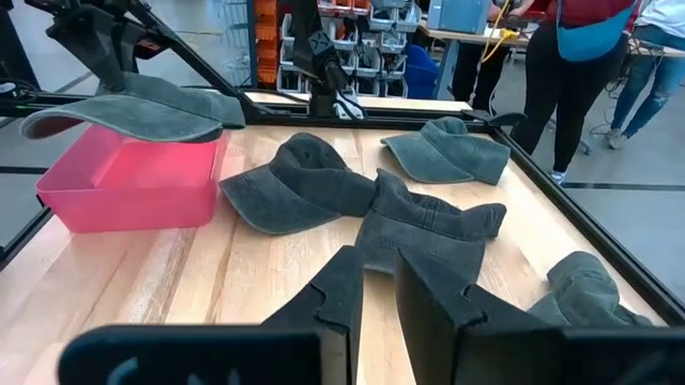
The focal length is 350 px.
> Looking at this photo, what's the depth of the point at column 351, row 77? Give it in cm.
218.9
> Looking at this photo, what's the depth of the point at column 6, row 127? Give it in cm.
227.2
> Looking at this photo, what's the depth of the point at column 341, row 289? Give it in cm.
7.2
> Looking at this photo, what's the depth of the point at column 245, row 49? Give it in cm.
269.9
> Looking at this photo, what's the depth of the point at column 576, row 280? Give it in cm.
35.5
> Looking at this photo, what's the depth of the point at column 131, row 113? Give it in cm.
31.2
